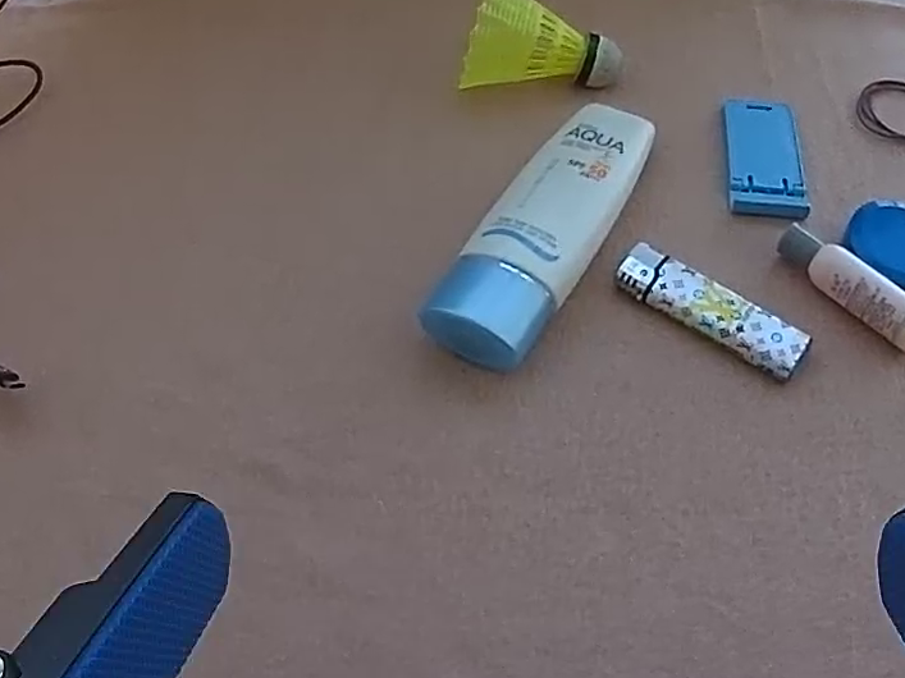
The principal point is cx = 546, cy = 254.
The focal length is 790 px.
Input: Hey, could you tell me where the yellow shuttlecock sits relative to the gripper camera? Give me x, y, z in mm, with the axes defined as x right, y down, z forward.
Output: -17, -110, 369
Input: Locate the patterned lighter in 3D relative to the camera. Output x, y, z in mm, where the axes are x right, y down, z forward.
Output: 40, 3, 313
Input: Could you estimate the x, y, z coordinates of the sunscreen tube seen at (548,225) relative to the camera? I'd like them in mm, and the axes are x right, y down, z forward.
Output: -3, -18, 306
